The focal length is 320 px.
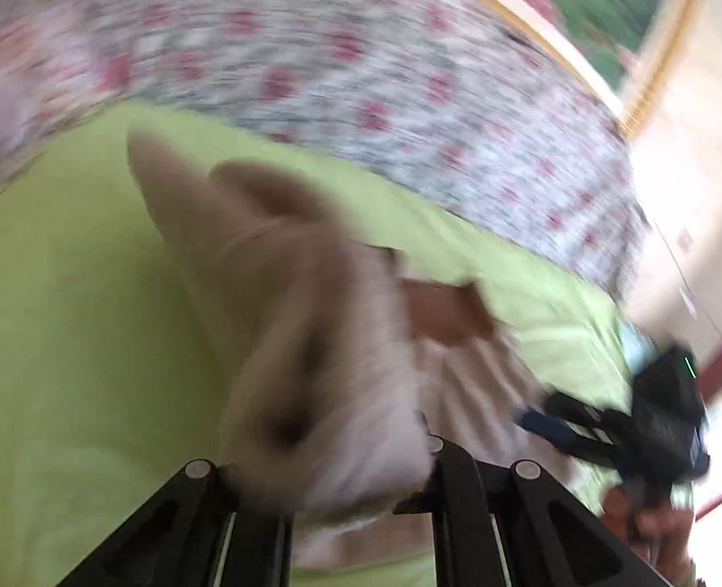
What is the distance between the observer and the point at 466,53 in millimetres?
372

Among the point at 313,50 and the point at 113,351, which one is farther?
the point at 313,50

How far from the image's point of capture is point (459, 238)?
500mm

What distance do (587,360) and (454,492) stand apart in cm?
63.6

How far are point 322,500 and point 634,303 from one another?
1817mm

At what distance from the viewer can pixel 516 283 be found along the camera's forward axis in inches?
21.08

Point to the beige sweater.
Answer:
[287,315]

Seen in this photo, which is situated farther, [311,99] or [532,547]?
[311,99]

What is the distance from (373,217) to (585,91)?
57.6cm

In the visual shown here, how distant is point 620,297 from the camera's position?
2.476 feet

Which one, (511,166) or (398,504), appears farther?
(511,166)

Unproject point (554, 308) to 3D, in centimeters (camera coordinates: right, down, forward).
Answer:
(39.9, 2.9, 57.0)

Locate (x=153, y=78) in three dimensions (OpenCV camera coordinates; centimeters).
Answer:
(-30.9, -32.1, 31.4)

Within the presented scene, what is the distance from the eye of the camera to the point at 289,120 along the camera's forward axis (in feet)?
1.427

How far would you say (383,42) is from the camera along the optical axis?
348 mm

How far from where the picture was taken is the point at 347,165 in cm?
47.4

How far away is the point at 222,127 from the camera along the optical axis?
1.332ft

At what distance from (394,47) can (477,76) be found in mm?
147
